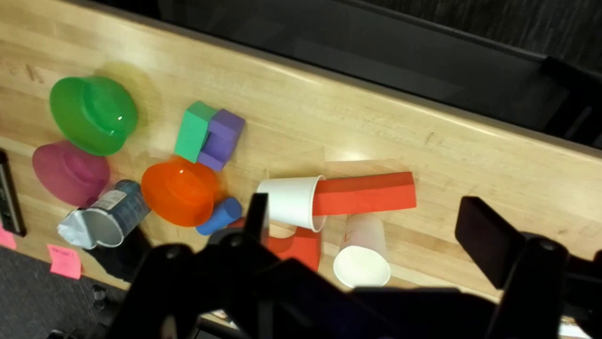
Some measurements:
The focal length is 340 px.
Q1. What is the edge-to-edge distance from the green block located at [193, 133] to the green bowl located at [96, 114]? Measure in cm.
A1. 7.5

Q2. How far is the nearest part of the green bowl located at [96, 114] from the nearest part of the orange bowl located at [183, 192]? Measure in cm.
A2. 5.1

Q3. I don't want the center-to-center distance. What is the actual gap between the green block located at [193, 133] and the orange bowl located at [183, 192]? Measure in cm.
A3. 1.2

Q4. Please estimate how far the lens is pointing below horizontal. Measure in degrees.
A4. 57

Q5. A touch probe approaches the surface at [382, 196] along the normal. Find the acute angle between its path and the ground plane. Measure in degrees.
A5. 84

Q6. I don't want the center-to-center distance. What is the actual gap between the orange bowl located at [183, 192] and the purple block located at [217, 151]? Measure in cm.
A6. 1.7

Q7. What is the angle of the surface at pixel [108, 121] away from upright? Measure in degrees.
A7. 77

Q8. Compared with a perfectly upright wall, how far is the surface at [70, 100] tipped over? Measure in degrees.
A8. 33

